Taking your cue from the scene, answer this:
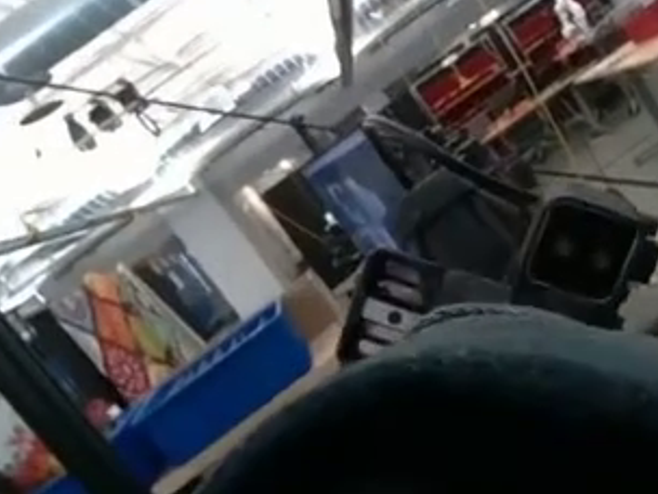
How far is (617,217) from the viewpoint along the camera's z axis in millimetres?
298

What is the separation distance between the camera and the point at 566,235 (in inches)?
11.74

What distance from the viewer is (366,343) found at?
285 mm

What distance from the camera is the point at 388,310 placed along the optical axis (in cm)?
29.1

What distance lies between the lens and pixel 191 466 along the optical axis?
220.3cm

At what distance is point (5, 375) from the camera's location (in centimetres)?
61.9
